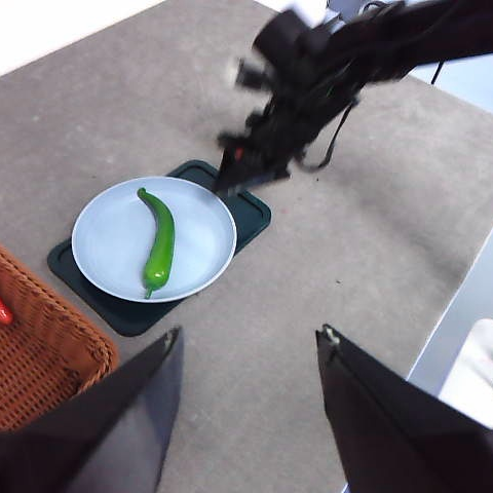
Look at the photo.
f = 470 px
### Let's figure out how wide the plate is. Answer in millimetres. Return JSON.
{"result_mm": 203}

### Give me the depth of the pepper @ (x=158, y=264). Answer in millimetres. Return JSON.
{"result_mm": 562}

